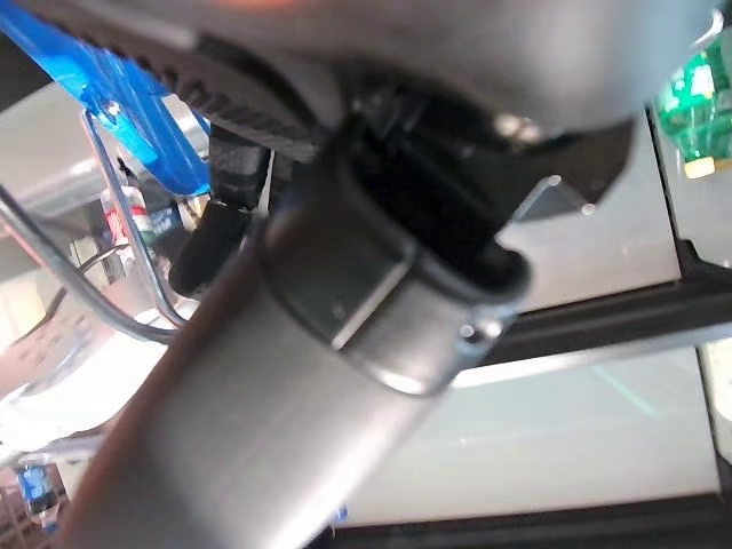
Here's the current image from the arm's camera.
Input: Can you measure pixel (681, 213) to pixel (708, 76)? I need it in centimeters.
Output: Straight-line distance, pixel (681, 213) to pixel (708, 76): 27.2 cm.
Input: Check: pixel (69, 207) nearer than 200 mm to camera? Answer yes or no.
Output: no
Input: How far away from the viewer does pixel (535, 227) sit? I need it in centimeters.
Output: Pixel (535, 227) is at a depth of 60.8 cm.
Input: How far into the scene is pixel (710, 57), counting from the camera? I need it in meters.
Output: From the lens, pixel (710, 57) is about 0.348 m away.
